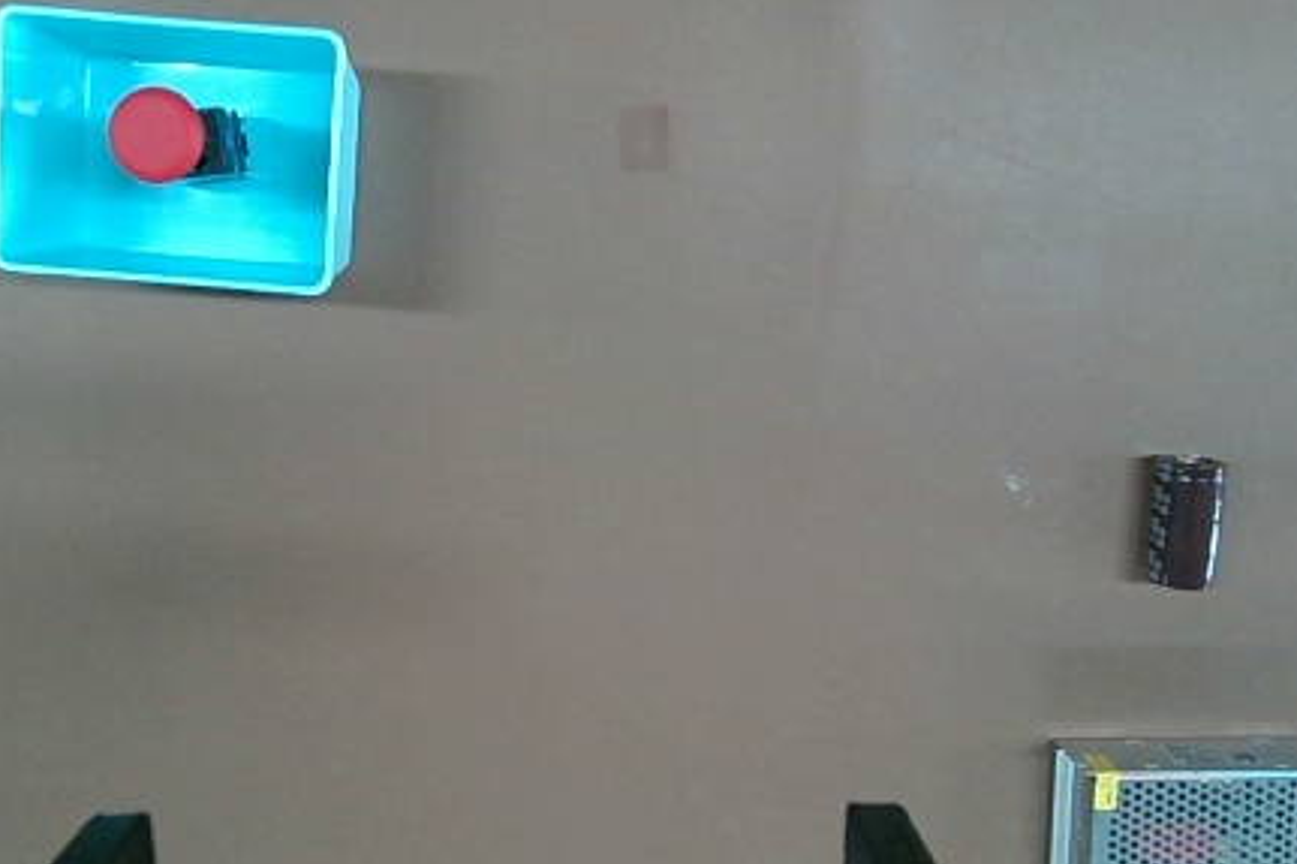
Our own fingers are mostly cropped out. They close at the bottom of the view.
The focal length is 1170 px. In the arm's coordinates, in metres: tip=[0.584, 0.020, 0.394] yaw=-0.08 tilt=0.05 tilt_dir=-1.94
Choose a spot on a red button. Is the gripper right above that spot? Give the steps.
Red button: pixel (157, 130)
Going straight down, the gripper lands at: (572, 408)
Offset right in the image ≈ -0.162 m
Offset up in the image ≈ 0.128 m
Image right, in the arm's axes = (cos(yaw), sin(yaw)) = (cos(-0.08), sin(-0.08)) = (0.997, -0.080)
Image up, in the arm's axes = (-sin(yaw), cos(yaw)) = (0.080, 0.997)
Move = offset right × image right + offset up × image up = -0.162 × (0.997, -0.080) + 0.128 × (0.080, 0.997) = (-0.151, 0.141) m
New position = tip + move = (0.584, 0.020) + (-0.151, 0.141) = (0.433, 0.161) m
Length of the move = √((-0.151)² + 0.141²) = 0.207 m
Lined up (within 0.02 m)? 0.207 ≥ 0.02, so no
